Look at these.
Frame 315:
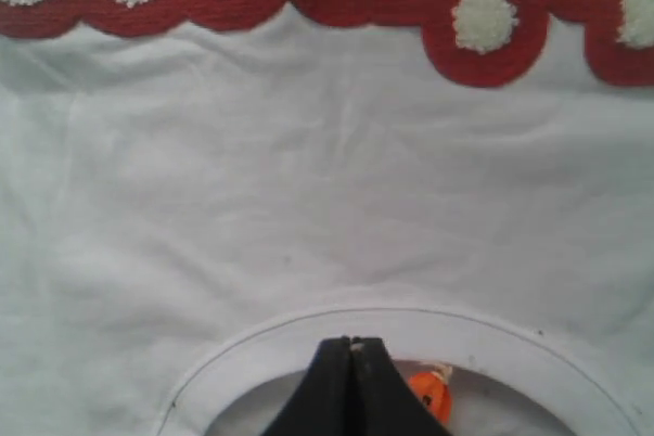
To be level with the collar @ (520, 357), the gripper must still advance 5.5 centimetres.
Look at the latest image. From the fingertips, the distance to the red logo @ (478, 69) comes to 11.1 centimetres.
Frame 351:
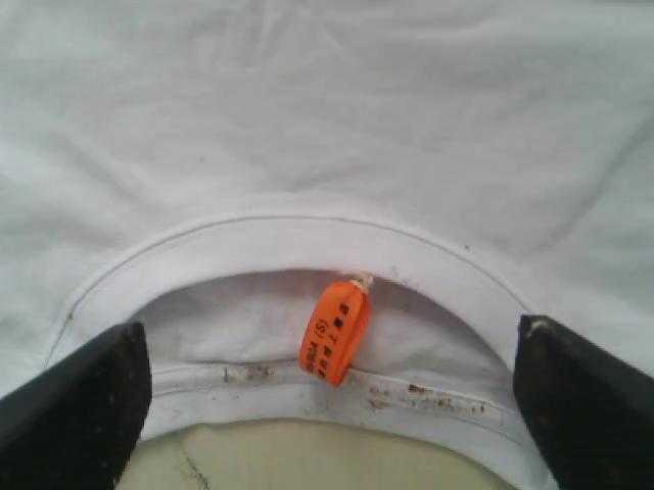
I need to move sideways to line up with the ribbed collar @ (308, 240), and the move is 0.7 centimetres left.
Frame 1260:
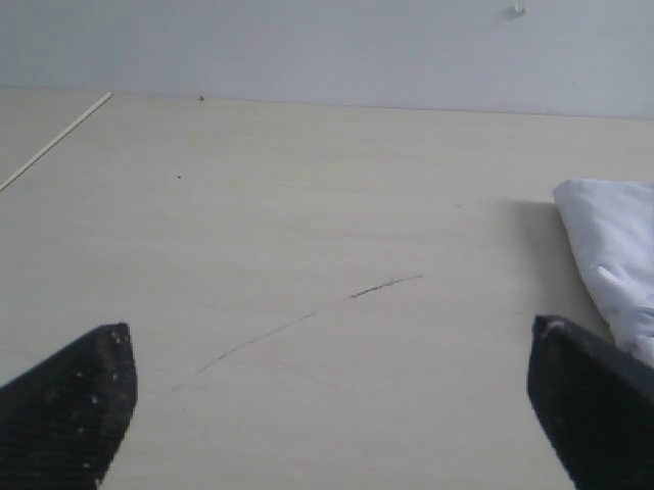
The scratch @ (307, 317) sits 24.4 centimetres from the gripper's fingertips.
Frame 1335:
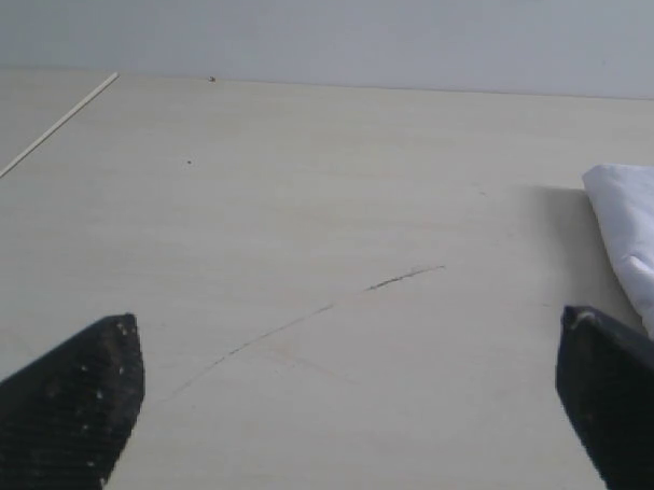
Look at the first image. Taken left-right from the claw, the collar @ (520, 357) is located 5.8 centimetres right.
